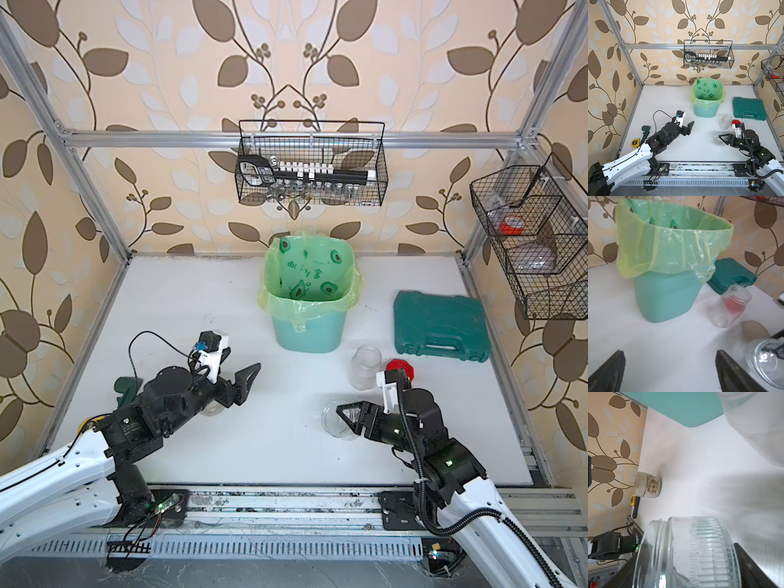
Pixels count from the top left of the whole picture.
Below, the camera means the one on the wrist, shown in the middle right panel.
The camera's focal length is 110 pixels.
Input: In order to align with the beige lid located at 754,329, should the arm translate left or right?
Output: right
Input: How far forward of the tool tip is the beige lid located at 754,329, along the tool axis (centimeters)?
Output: about 21.3 cm
